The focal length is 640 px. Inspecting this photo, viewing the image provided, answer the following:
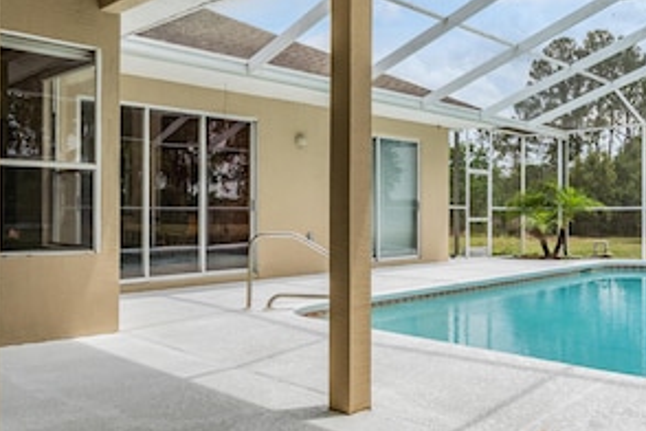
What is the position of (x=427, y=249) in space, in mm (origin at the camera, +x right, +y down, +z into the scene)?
(2096, 667, 12331)

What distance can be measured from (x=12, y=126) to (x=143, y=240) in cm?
358

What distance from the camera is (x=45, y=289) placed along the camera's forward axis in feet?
17.5

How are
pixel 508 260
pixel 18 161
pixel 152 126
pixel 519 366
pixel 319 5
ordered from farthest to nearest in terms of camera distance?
pixel 508 260 → pixel 152 126 → pixel 319 5 → pixel 18 161 → pixel 519 366

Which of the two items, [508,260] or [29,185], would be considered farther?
[508,260]

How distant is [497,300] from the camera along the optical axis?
345 inches

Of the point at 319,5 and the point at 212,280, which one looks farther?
the point at 212,280

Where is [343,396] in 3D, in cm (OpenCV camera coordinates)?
(12, 93, 328)

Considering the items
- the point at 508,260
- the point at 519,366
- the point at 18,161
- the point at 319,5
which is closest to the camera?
the point at 519,366

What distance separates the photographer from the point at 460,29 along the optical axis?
27.2 feet

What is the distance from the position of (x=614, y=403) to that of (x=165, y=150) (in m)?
6.85

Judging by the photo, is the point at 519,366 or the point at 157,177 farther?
the point at 157,177

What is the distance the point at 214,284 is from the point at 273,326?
3461mm

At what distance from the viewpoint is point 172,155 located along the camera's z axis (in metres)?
8.86

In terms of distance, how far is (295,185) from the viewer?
9965mm

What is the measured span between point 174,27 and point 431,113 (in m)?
4.79

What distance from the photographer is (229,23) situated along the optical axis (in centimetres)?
736

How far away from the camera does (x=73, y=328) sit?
17.9 feet

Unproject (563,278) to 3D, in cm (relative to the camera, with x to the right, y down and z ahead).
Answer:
(419, 108, 1056)

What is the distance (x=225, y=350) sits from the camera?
16.1 feet

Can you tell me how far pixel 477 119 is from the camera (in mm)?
11491

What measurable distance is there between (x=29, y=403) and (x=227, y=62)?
511 cm

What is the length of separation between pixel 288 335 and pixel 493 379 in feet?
6.81
